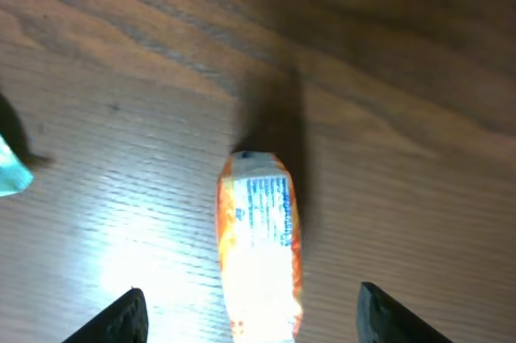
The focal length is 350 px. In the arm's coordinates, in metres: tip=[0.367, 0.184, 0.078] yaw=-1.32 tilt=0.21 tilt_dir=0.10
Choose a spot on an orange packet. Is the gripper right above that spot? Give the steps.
Orange packet: at (256, 213)
Where the gripper would land: (242, 270)
Error right in the image ≈ 0.005 m
Error up in the image ≈ 0.020 m
Image right, in the arm's axes = (cos(yaw), sin(yaw)) = (cos(-1.32), sin(-1.32)) = (0.248, -0.969)
Image up, in the arm's axes = (-sin(yaw), cos(yaw)) = (0.969, 0.248)
Move = error right × image right + error up × image up = 0.005 × (0.248, -0.969) + 0.020 × (0.969, 0.248) = (0.021, 0.000) m
Target = tip + move = (0.367, 0.184) + (0.021, 0.000) = (0.388, 0.184) m
Length of the move = √(0.021² + 0.000²) = 0.021 m
Lined up (within 0.02 m)? 0.021 ≥ 0.02, so no
